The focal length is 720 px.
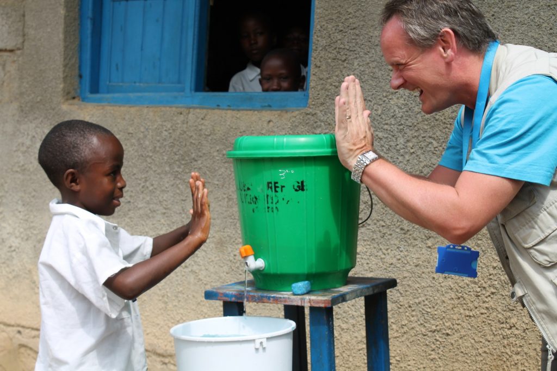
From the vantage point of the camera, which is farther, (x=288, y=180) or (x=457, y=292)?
(x=457, y=292)

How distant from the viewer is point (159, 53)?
4.49 m

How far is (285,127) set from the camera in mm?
3631

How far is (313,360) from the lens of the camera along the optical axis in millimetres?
2197

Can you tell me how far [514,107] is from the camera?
1906 millimetres

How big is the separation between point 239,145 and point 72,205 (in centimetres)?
58

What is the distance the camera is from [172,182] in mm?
4062

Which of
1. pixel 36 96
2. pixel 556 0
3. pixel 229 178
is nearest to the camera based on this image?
pixel 556 0

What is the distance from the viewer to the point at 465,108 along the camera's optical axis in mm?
2264

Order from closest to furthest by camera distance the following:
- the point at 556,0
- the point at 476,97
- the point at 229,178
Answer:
the point at 476,97, the point at 556,0, the point at 229,178

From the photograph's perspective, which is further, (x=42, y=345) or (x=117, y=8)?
(x=117, y=8)

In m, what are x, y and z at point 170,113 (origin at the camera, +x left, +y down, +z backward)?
(0.61, -0.40, -4.07)

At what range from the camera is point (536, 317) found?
2039 mm

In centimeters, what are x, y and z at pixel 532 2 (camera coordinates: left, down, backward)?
(-105, -76, -300)

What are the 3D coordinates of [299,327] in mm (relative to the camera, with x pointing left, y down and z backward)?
(-75, 505, -2570)

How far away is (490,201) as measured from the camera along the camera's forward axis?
192 cm

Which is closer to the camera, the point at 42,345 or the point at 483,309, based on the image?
the point at 42,345

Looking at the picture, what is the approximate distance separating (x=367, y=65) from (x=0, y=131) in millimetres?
2597

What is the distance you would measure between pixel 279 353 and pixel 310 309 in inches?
7.3

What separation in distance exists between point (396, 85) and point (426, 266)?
1.26 m

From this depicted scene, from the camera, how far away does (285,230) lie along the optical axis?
225 cm

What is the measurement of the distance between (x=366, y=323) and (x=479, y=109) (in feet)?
2.78

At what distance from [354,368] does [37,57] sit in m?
2.75
